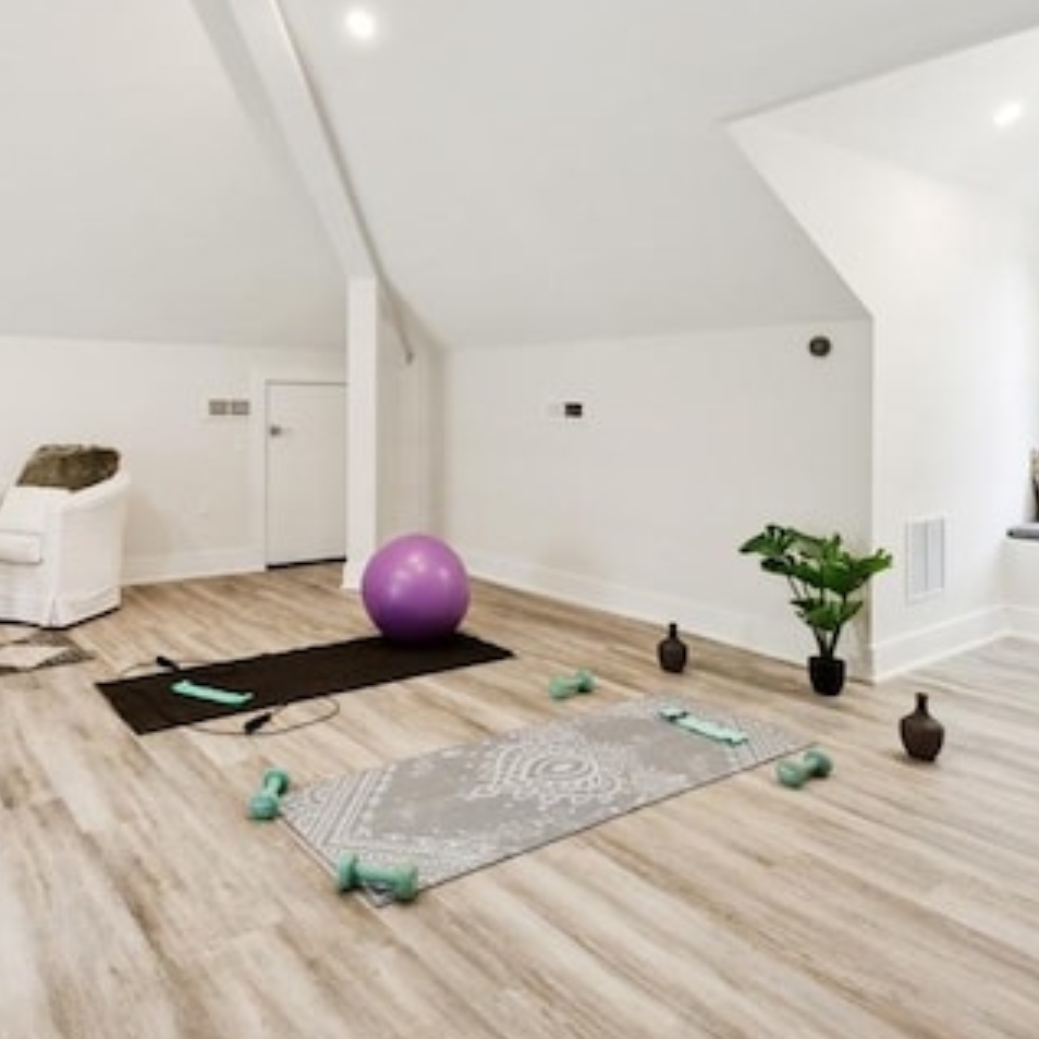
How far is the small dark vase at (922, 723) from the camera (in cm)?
306.8
